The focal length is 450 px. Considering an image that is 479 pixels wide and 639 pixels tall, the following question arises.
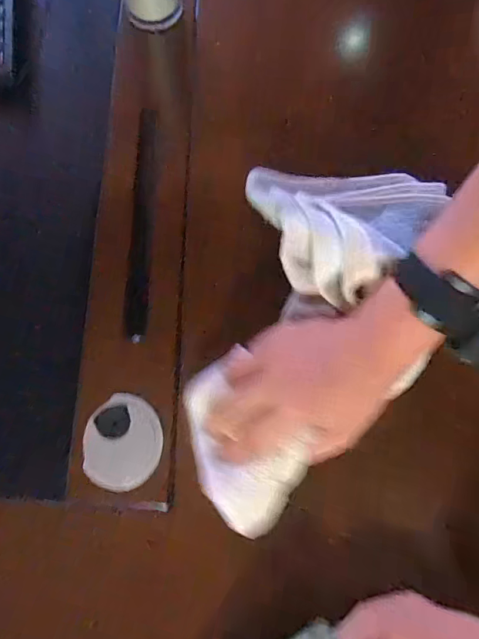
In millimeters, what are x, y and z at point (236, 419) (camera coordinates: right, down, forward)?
(-3, 68, 339)

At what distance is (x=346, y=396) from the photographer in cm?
32.4

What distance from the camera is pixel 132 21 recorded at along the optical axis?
1.344ft

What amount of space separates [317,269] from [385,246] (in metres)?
0.051

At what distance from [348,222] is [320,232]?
0.025m

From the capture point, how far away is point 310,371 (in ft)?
1.060

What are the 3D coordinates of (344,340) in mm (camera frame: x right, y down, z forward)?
(72, 11, 327)

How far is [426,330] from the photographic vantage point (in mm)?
308

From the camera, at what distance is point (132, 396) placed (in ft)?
1.231

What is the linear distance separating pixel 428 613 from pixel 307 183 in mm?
323

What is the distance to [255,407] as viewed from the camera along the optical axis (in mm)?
330

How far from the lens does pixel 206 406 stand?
35.6 cm

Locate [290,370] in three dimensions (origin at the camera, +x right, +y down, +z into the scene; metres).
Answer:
(0.034, 0.032, 0.325)

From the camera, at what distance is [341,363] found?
1.057 ft

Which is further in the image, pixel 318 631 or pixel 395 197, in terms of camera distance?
pixel 395 197

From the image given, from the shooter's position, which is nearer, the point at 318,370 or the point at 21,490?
the point at 318,370

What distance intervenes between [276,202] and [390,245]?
0.299 feet

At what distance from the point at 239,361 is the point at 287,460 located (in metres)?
0.075

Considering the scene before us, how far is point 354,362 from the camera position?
1.052 feet

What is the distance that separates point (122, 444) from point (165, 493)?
0.168 feet
